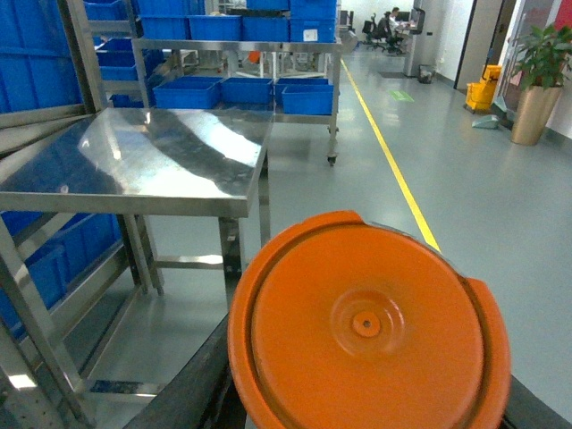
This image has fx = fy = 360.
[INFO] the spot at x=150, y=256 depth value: 142.6 cm.
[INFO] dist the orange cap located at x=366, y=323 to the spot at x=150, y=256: 148.2 cm.
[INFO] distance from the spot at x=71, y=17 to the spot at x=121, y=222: 66.2 cm.
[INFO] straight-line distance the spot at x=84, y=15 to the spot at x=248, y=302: 126.7 cm.
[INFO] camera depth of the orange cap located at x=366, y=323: 6.7 cm.
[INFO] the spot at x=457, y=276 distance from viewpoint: 6.8 cm.
